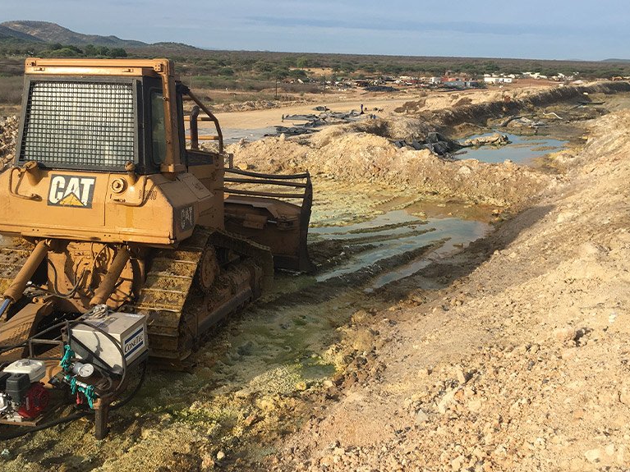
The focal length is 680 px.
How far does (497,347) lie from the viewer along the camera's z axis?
22.4 ft

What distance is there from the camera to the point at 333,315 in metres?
9.02

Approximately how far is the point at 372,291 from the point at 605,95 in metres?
67.3

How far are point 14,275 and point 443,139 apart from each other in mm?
23977

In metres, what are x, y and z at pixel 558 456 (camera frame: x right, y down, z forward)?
(1.50, 1.36, 4.29)

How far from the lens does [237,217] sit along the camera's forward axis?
10.4m

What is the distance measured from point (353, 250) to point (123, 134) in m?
6.25

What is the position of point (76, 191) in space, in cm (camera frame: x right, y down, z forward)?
(-232, -43, 655)

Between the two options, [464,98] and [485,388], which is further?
[464,98]

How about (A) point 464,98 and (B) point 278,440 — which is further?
(A) point 464,98

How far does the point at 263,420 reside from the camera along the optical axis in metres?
5.99

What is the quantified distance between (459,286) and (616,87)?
75.6m

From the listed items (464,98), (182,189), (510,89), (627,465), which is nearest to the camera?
(627,465)

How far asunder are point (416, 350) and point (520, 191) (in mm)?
11658

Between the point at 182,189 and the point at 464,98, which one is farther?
the point at 464,98

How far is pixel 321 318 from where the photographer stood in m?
8.89

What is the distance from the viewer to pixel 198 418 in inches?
236

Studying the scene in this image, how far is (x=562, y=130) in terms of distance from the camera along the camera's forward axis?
37.0m

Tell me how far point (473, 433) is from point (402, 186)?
46.6 ft

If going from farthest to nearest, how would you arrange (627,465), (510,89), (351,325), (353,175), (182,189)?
(510,89) > (353,175) > (351,325) > (182,189) > (627,465)

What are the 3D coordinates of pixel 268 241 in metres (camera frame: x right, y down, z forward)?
(-0.73, 0.09, 10.53)

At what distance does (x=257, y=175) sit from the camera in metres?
11.0

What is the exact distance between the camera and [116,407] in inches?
240
